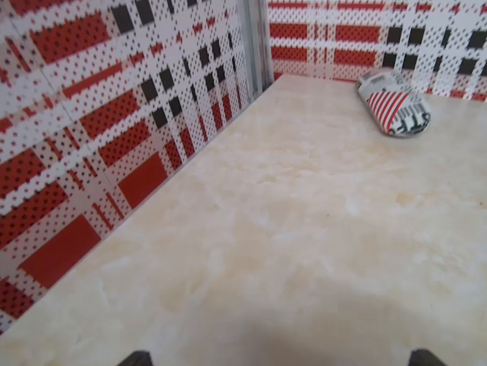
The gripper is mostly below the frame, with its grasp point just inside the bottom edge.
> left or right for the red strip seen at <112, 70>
Easy: left.
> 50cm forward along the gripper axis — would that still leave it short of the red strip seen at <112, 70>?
No
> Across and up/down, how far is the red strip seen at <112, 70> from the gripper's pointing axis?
Shift 17.1cm to the left and 8.3cm up.
